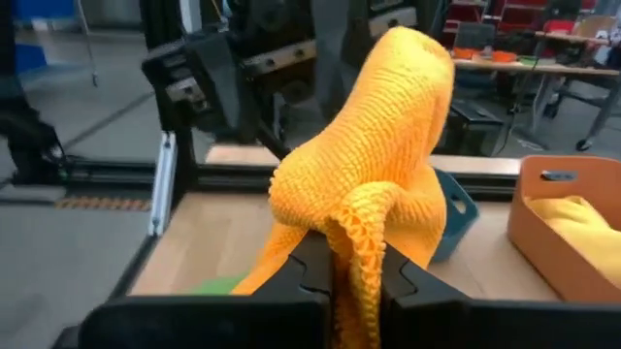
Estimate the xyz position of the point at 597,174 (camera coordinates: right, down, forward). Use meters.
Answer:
(0.419, -0.002, 0.458)

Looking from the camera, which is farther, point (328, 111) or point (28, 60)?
point (28, 60)

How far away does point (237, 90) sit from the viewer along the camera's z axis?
0.166 m

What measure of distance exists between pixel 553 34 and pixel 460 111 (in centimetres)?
207.3

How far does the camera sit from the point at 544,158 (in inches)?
17.79

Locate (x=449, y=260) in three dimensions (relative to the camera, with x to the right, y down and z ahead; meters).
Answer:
(0.186, 0.114, 0.422)

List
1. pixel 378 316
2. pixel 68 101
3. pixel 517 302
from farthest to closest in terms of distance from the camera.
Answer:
pixel 68 101
pixel 378 316
pixel 517 302

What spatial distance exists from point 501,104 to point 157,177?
3.916m

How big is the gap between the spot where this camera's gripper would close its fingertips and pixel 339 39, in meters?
0.103

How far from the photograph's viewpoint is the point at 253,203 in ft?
1.662

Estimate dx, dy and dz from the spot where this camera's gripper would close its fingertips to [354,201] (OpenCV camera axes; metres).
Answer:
(0.000, -0.012, -0.028)

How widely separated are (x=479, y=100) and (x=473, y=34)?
738 mm

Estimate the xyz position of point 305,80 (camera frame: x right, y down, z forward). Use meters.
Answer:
(-0.005, -0.066, 0.218)

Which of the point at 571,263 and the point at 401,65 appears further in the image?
the point at 571,263

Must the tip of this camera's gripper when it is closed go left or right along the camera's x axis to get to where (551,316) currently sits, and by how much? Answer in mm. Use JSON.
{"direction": "right", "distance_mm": 17}

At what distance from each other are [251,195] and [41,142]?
33.4 centimetres

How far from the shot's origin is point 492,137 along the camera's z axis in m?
2.023

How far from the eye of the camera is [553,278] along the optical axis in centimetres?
38.1

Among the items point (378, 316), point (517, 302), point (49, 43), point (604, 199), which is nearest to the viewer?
point (517, 302)

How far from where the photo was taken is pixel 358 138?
3.52 inches

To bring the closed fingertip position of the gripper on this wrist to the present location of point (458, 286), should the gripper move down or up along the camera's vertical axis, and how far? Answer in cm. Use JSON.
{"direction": "down", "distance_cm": 11.7}

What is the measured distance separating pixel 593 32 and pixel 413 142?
393.9 cm

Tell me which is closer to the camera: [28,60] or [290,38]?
[290,38]

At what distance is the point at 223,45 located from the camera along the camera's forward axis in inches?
7.07

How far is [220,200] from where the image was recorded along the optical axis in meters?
0.508

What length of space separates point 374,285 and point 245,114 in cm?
12.3

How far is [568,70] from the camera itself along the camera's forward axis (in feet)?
8.416
